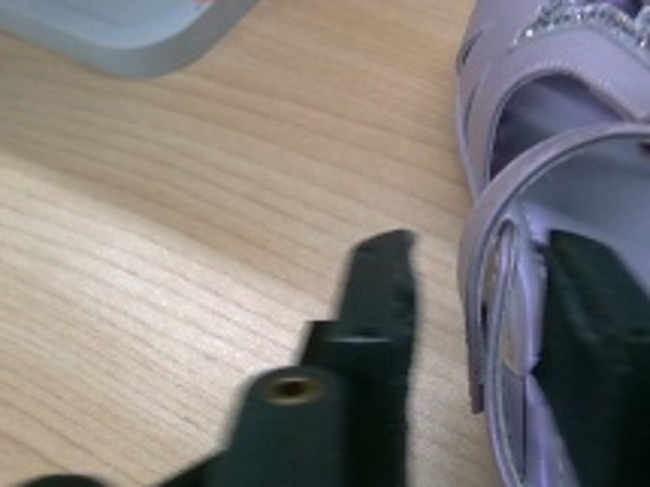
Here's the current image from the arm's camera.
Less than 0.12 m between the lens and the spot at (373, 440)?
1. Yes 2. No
1
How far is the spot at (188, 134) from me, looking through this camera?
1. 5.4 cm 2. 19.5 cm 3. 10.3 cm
2
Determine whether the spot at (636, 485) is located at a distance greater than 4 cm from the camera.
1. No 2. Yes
2
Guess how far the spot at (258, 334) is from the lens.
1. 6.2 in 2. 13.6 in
1
